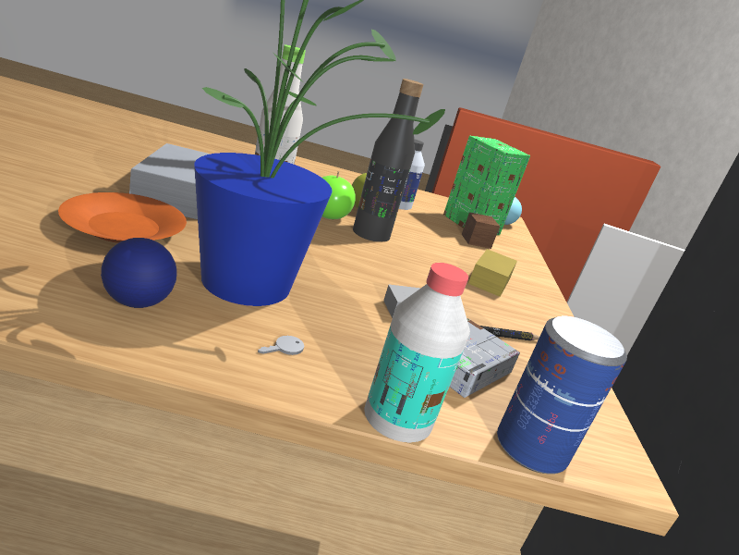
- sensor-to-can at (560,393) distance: 43.4 cm
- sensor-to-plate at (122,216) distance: 68.9 cm
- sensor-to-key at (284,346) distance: 53.4 cm
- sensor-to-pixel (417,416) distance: 45.1 cm
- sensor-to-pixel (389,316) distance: 64.4 cm
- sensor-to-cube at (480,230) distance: 92.1 cm
